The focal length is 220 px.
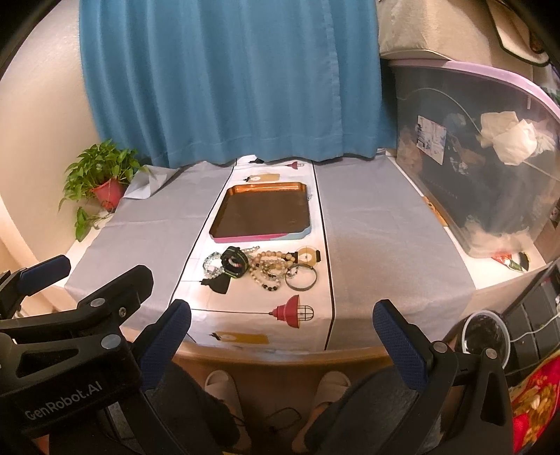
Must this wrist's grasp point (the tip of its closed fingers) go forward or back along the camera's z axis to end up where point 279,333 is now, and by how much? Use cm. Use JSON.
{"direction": "forward", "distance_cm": 26.0}

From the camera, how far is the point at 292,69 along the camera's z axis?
567 millimetres

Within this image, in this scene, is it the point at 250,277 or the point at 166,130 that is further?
the point at 166,130

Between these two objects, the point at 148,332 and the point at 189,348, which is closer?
the point at 148,332

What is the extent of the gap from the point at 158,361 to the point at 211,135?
871 millimetres

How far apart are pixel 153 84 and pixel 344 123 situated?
0.76 meters

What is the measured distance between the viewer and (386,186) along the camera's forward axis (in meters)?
0.64

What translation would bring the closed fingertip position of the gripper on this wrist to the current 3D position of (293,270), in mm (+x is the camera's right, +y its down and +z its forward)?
(25, 32, 306)

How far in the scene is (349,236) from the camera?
0.49m

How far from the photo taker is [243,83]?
64.8 cm

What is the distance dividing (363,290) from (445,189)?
15.39 inches

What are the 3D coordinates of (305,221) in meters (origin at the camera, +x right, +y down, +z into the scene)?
(0.063, -0.041, 0.549)

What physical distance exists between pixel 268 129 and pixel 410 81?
21.24 inches

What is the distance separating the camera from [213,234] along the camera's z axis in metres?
0.53

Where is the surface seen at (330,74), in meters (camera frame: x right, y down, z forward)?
(0.166, -0.540, 0.554)

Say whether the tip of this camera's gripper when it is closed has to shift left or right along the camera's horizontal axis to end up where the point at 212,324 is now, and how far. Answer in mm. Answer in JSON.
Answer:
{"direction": "left", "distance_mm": 136}

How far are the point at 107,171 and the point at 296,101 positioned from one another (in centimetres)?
78.3

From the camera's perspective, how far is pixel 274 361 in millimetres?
712

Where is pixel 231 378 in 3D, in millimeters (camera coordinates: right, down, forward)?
(-189, 540, 683)

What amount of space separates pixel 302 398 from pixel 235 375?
277 mm

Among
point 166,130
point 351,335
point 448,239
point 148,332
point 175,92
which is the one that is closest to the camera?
point 148,332

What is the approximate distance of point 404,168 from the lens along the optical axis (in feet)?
2.32

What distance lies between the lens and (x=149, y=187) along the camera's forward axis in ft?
2.52

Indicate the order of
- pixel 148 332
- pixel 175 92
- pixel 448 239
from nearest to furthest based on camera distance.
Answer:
pixel 148 332 < pixel 448 239 < pixel 175 92

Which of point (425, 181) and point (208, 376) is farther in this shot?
point (208, 376)

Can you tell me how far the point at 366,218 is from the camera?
1.737 feet

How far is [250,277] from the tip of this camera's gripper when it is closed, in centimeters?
31.2
